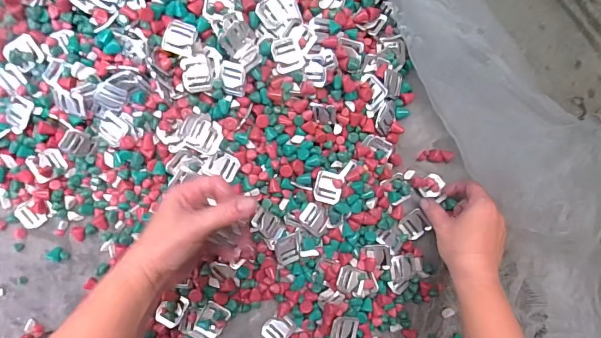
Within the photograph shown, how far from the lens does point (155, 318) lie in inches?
17.72

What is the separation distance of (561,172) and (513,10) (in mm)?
233

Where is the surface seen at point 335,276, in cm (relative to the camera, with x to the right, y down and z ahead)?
(4.1, 12.2, 45.2)

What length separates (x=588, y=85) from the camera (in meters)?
0.485

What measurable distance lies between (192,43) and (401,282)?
0.352 meters

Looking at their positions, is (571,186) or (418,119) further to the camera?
(418,119)

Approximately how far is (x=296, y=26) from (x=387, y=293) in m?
0.321

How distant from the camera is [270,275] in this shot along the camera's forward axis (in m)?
0.462

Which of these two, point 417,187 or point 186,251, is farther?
point 417,187

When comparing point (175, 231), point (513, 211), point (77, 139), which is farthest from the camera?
point (77, 139)

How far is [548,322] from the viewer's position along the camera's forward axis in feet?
1.240

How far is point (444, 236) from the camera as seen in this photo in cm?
40.6

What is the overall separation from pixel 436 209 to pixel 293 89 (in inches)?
8.11

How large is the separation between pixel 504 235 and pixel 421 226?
0.319ft

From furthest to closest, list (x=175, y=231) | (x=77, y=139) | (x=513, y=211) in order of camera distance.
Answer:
(x=77, y=139), (x=513, y=211), (x=175, y=231)

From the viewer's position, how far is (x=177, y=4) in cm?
44.3

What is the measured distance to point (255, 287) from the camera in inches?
18.15

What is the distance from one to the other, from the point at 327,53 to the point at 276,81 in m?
0.063

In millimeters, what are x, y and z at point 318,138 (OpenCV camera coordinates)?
(22, -34, 463)

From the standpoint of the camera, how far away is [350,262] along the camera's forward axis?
0.457 metres

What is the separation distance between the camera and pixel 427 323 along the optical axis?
467mm

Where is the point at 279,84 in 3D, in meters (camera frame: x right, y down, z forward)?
(-0.021, -0.092, 0.449)
